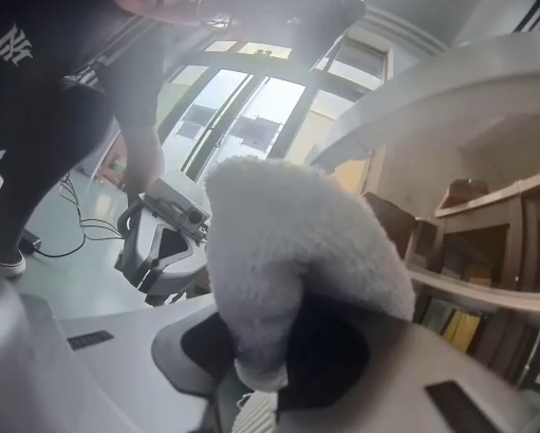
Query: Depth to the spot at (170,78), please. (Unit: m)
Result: 2.044 m from the camera.
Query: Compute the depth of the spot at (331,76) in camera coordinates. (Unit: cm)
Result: The depth is 186.8 cm.
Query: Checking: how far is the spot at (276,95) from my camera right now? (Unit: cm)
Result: The camera is 187.1 cm from the spot at (276,95).
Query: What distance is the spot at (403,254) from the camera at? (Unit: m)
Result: Around 0.559 m.
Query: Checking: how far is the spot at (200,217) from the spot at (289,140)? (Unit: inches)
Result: Roughly 70.6 in.
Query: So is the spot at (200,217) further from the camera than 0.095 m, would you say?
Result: yes
